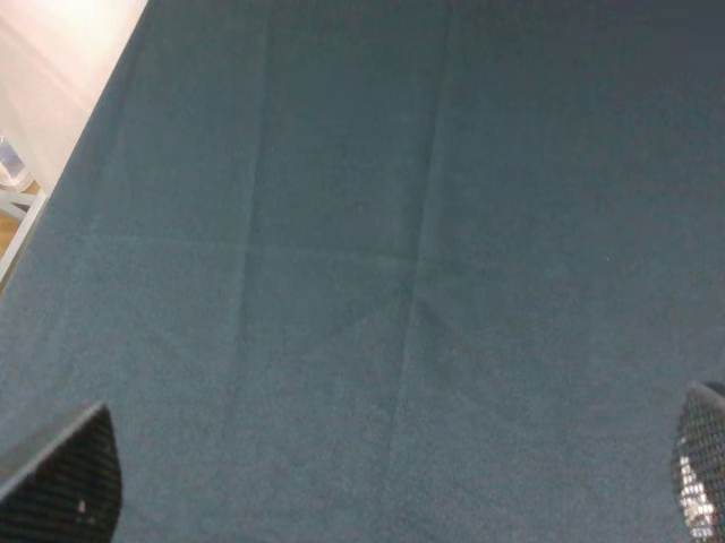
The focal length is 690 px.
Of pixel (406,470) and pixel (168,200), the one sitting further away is pixel (168,200).
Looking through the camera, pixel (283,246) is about 40.3 cm away.
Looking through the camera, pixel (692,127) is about 45.1 cm away.
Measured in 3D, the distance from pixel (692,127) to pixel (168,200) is 33.7 cm.
